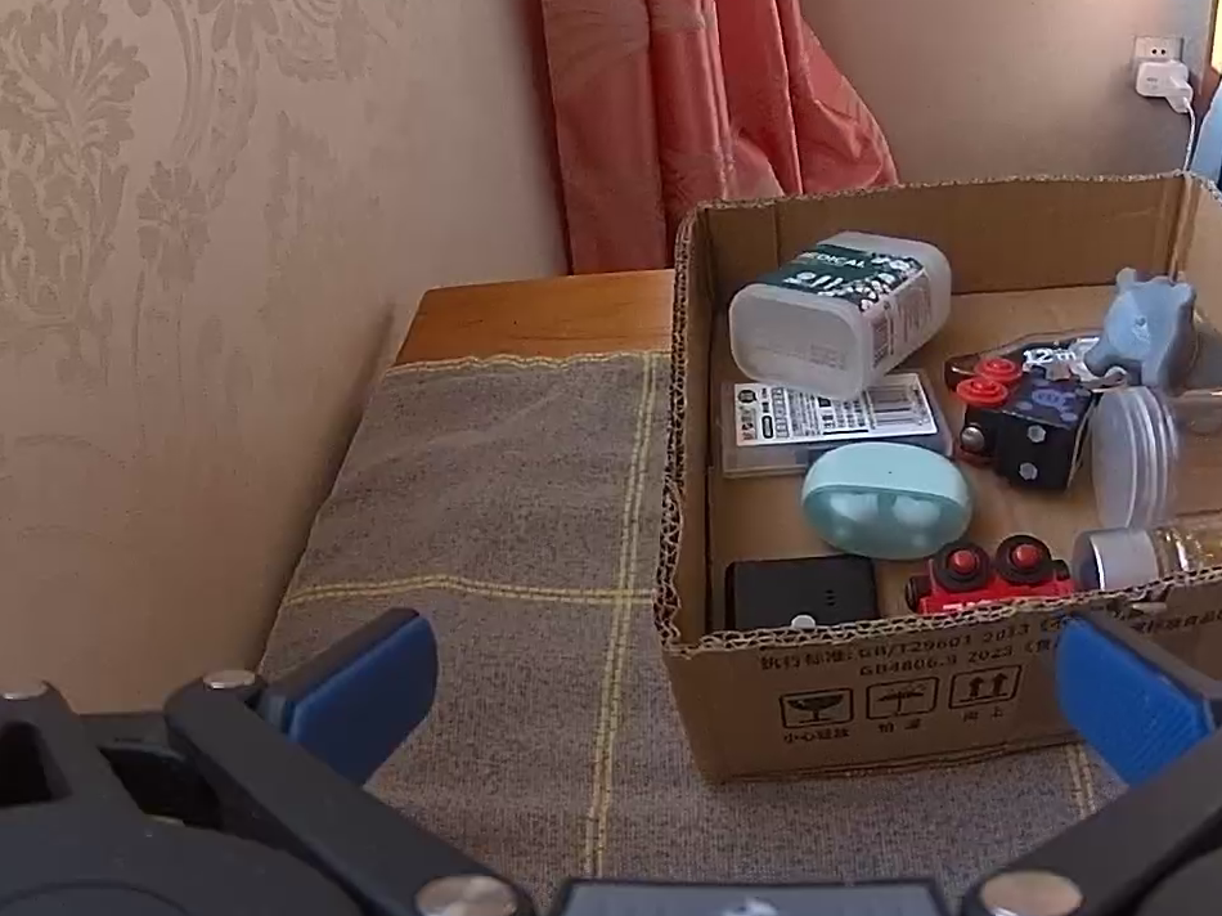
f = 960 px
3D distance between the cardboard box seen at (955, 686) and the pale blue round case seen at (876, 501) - 81 millimetres.
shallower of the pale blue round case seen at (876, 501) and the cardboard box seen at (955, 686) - The cardboard box.
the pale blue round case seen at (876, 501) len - 58 millimetres.
